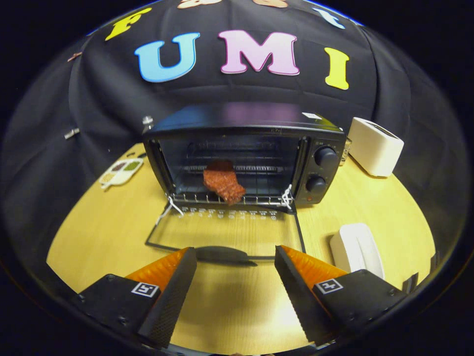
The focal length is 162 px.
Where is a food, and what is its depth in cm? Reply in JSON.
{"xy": [223, 186], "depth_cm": 26.7}
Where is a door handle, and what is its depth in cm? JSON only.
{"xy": [225, 254], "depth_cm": 24.2}
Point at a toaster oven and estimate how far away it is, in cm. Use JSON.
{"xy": [242, 158], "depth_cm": 39.6}
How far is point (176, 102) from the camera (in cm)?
62.4
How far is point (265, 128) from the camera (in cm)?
20.8
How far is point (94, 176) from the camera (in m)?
0.66
